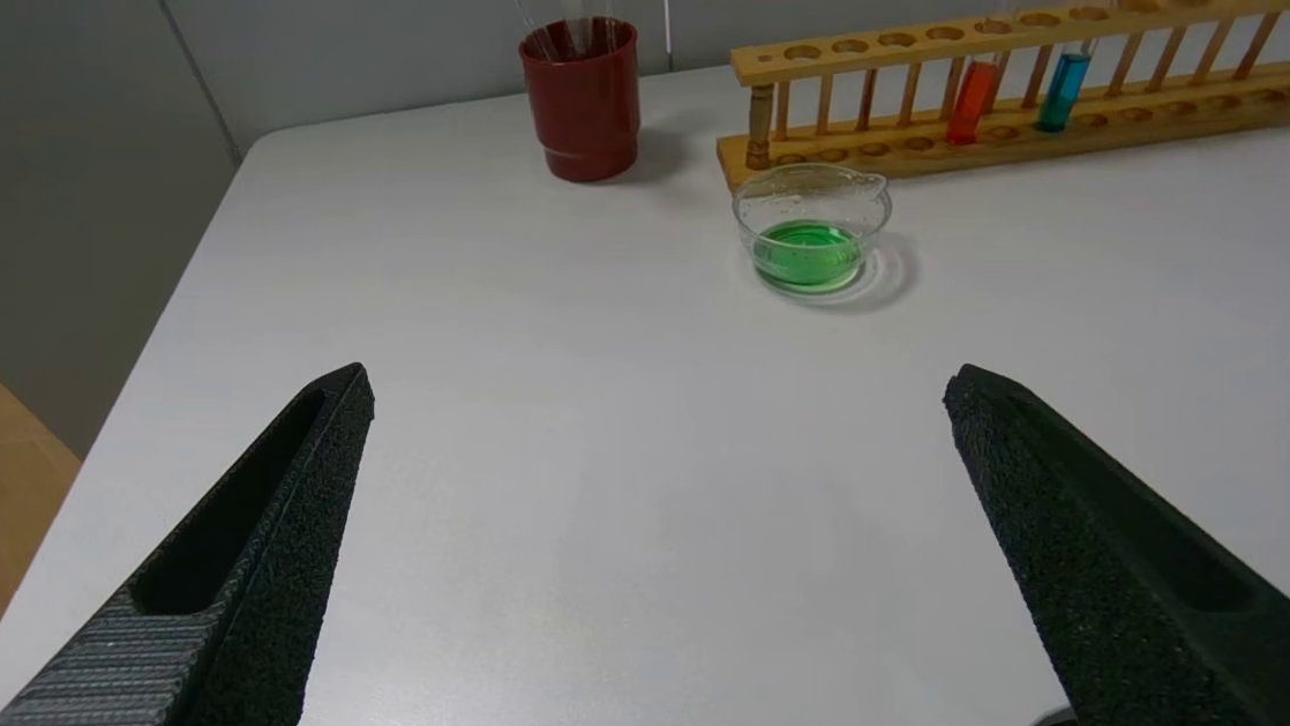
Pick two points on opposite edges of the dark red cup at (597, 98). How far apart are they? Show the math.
Actual size ≈ 7.4 cm
Edges: (530, 105), (637, 95)
Size in the image = √((637 - 530)² + (105 - 95)²) = 107 px
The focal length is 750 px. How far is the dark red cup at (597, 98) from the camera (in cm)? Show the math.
Depth = focal length × actual size / size in the image = 750 × 7.4 / 107 = 51.9 cm
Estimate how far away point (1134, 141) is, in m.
0.496
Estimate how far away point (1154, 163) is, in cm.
48.0
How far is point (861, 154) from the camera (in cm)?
50.6
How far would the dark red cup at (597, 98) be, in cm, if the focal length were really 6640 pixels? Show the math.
Depth = focal length × actual size / size in the image = 6640 × 7.4 / 107 = 459.2 cm
